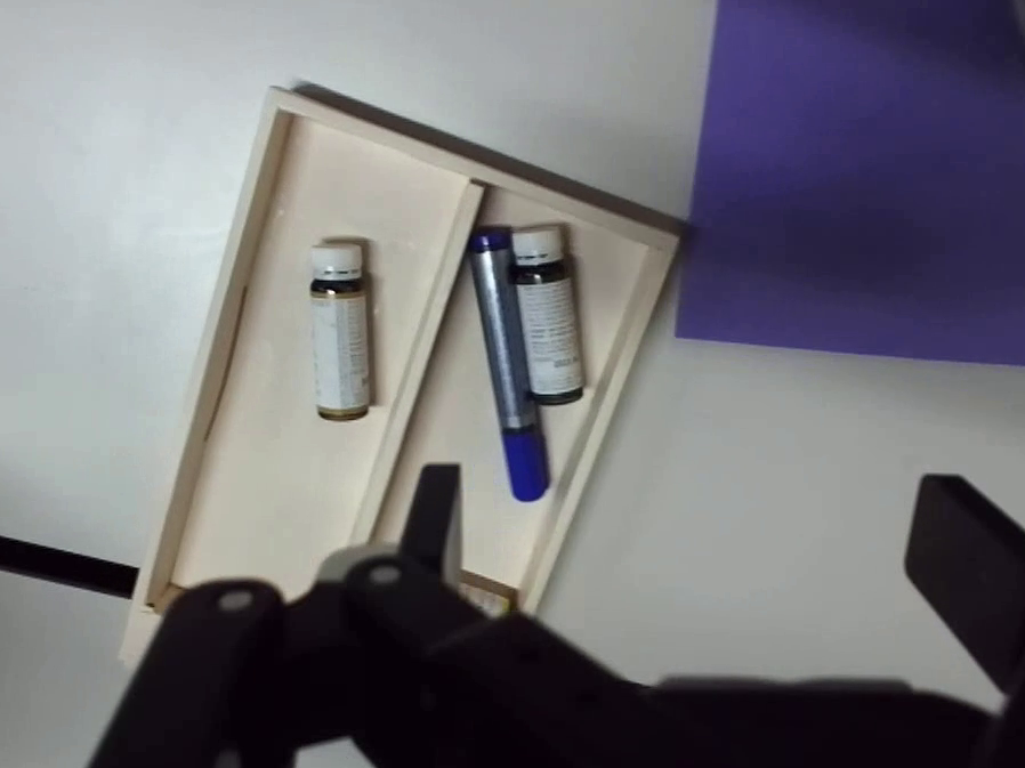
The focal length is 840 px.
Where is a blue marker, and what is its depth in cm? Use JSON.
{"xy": [507, 345], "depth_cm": 37.7}
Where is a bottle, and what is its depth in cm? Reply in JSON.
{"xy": [549, 320], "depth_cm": 37.1}
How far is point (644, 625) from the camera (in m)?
0.445
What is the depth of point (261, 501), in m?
0.417
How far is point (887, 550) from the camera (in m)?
0.432
